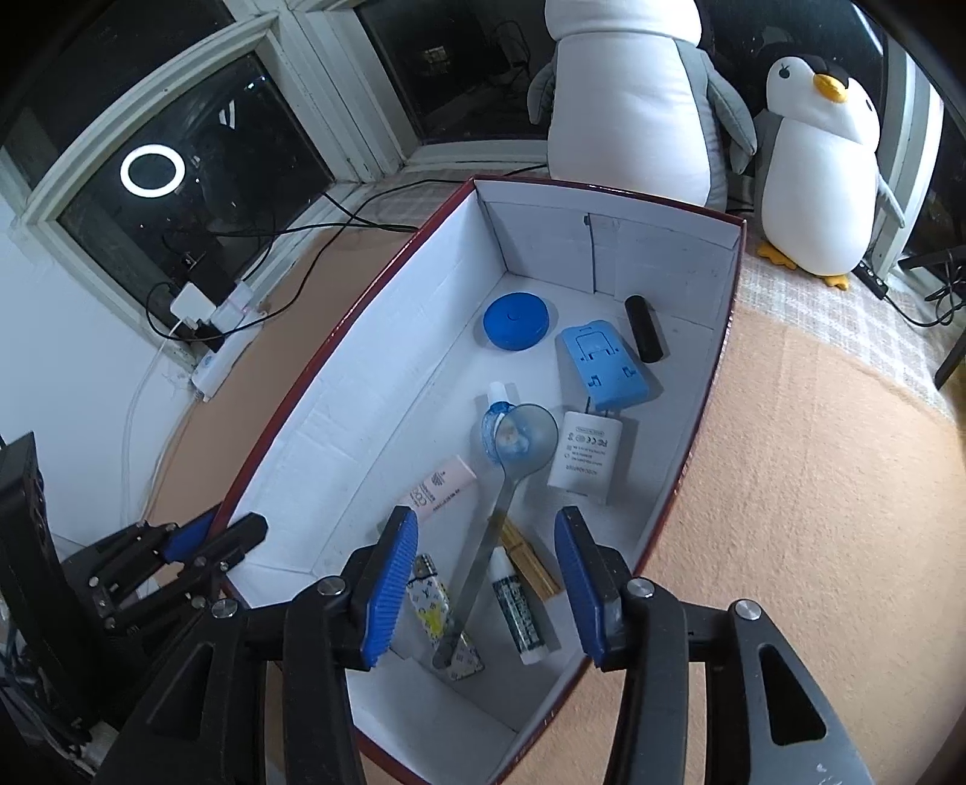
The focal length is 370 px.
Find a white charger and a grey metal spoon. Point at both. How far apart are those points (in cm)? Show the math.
White charger: at (585, 456), depth ~ 20.3 cm
Grey metal spoon: at (525, 435), depth ~ 21.2 cm
Gap across the image ~ 3.5 cm
Depth gap = 21.2 - 20.3 = 0.9 cm
Total distance = sqrt(gap across the image**2 + depth gap**2) = sqrt(3.5**2 + 0.9**2) = 3.6 cm
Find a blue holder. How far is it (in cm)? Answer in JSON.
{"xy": [604, 363], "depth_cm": 23.3}
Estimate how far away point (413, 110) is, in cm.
43.2
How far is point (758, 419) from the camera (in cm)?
20.2
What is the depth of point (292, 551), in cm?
22.0
